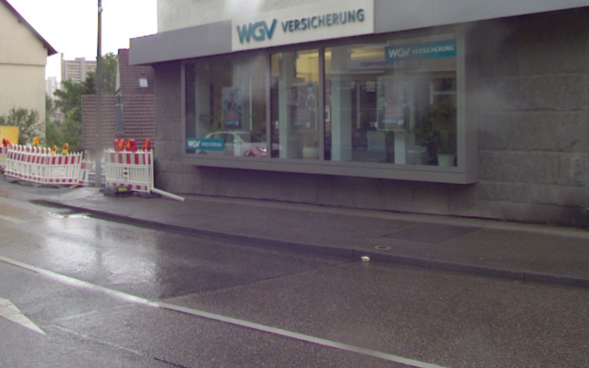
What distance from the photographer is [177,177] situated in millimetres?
15356

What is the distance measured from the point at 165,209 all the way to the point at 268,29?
4.04m

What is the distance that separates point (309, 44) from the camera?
12060 mm

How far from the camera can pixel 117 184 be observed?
15951mm

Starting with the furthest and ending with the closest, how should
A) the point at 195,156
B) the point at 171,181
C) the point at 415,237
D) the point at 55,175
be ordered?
the point at 55,175
the point at 171,181
the point at 195,156
the point at 415,237

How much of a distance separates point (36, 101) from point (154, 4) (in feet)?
100

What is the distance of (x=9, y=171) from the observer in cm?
2293

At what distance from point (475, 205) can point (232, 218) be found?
13.0 ft

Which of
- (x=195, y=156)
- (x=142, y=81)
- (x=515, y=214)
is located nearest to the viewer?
(x=515, y=214)

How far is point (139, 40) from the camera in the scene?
15.0 m

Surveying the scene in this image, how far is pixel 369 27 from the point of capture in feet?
35.9

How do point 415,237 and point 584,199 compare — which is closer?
point 584,199

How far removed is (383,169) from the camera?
37.1 feet

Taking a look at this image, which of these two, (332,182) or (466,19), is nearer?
(466,19)

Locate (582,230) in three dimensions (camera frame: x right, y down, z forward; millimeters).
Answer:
(3763, 569, 9749)

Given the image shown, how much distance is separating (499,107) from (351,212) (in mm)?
3072

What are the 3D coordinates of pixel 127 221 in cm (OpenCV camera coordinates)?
(-311, 70, 1196)

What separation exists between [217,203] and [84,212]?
9.14 ft

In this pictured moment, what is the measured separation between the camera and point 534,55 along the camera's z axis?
998cm

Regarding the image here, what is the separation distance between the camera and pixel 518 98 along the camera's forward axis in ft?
33.4

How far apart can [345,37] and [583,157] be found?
157 inches

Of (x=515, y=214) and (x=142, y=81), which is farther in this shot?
(x=142, y=81)

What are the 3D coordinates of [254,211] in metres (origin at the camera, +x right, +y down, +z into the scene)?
(-0.78, 0.50, 12.48)
